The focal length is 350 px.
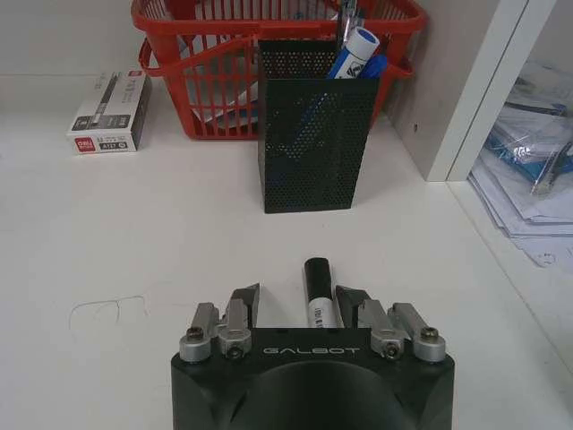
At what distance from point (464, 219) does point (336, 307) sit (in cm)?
14.5

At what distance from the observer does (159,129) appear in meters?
0.365

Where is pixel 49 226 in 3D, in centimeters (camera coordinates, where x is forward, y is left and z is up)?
(26.7, 17.8, -0.7)

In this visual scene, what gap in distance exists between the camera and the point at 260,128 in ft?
0.874

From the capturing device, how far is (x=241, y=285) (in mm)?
236

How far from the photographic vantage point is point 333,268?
0.814 feet

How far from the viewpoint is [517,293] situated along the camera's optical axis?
23.8cm

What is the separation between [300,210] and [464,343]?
0.146 m

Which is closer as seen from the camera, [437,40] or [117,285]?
[117,285]

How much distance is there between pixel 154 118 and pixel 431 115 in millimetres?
279

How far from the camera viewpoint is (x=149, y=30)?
0.260 m

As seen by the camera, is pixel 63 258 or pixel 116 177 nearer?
pixel 63 258

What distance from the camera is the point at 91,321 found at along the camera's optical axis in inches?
8.44

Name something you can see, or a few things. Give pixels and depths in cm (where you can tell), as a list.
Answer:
- table (135,243): 25.8 cm
- mesh pen holder (313,148)

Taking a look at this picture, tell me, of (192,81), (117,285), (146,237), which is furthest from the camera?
(192,81)

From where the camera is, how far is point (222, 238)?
264 millimetres

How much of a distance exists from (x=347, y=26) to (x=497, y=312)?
0.219 m

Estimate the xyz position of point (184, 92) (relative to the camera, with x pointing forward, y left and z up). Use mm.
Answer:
(305, 85, 109)
